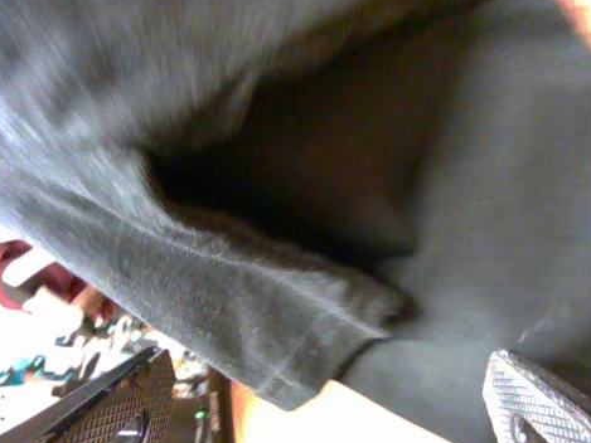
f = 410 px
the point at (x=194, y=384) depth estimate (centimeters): 47
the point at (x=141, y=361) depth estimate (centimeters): 8
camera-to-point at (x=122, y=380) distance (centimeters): 8
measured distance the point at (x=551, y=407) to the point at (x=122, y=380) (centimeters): 7
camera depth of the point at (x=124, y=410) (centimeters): 8
